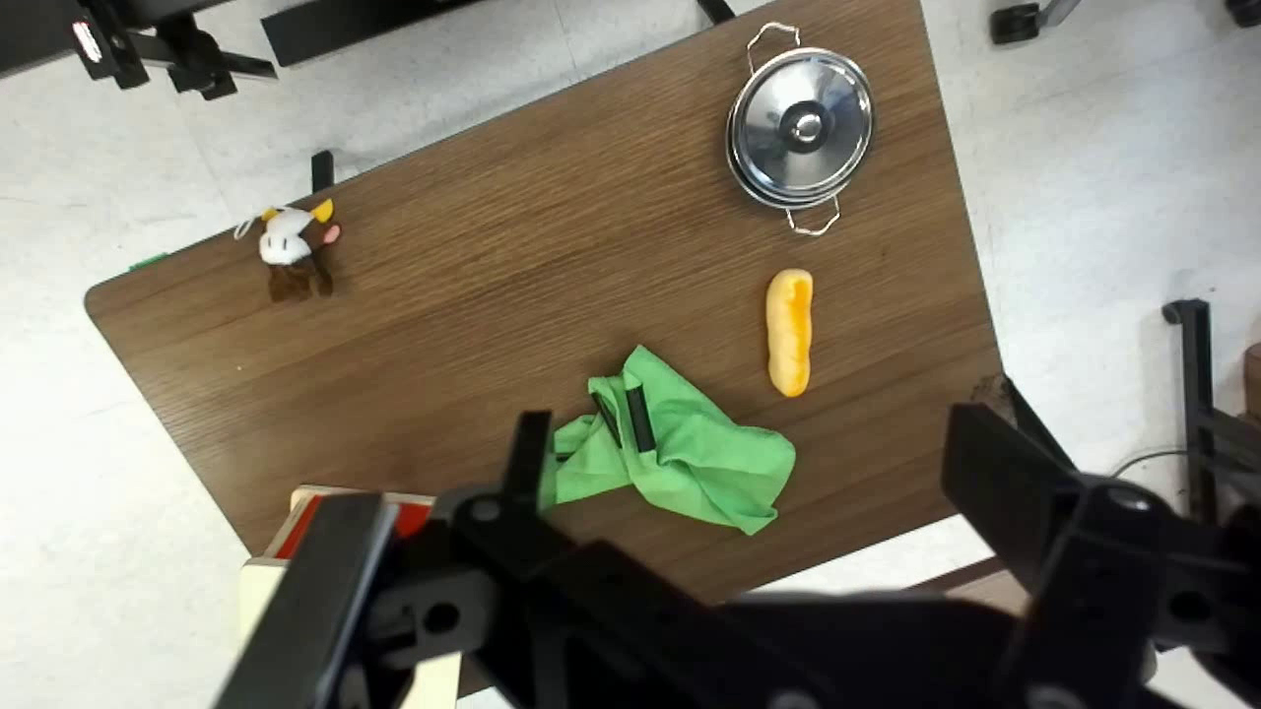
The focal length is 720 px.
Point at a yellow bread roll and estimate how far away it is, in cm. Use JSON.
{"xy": [789, 334], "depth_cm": 52.8}
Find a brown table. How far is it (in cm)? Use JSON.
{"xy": [423, 334], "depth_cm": 53.6}
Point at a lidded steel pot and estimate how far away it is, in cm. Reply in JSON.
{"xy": [803, 124], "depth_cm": 46.5}
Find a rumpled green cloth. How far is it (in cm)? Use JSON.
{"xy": [708, 473], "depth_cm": 54.9}
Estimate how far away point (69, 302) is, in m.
1.199
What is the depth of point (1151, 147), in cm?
117.6
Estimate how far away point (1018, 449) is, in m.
0.138
